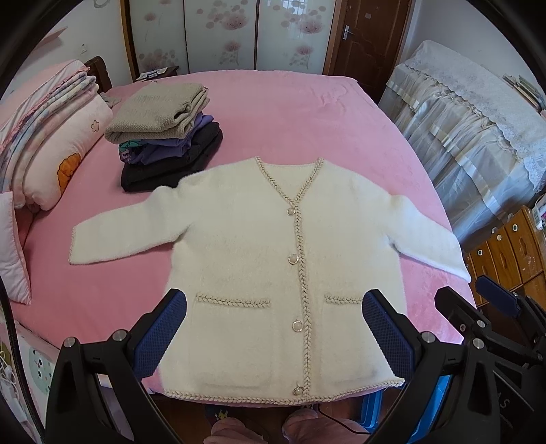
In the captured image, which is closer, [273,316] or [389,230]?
[273,316]

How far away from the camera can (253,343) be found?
0.35 meters

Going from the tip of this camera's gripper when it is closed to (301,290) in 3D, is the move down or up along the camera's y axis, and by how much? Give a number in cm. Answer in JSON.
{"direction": "down", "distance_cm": 8.2}

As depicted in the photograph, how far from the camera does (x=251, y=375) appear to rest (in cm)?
31.8

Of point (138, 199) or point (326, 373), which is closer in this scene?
point (326, 373)

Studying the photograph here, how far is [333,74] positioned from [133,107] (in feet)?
9.05

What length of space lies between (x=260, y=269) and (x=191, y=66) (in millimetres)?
2250

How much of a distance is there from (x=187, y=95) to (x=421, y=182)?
0.84 meters

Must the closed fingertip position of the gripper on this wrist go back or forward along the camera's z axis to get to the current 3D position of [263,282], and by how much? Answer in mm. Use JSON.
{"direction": "forward", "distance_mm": 282}

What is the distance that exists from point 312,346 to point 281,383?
94 millimetres

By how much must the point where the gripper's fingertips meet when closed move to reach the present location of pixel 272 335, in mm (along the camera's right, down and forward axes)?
(4, 159, 228)

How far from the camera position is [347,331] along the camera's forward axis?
0.36 metres

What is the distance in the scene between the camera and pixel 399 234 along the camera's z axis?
49.7 centimetres

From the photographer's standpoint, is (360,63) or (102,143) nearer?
(102,143)

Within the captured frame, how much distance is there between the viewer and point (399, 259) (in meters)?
0.47

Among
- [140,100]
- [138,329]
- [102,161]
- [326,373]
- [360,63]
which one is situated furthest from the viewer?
[360,63]

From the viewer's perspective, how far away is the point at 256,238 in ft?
1.50

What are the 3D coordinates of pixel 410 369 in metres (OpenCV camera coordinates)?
(0.054, 0.053, 0.054)

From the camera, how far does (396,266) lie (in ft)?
1.50

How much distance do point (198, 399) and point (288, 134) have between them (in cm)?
81.5

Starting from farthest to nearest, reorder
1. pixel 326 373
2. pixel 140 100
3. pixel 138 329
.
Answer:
pixel 140 100
pixel 326 373
pixel 138 329

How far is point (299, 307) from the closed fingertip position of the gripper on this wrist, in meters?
0.29

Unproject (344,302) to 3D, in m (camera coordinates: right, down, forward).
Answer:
(0.153, 0.145, 0.396)

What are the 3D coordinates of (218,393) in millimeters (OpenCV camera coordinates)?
(-97, 304, 299)

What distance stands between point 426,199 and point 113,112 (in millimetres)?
1659

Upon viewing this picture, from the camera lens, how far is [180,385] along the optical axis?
29.5 centimetres

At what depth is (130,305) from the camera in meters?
0.37
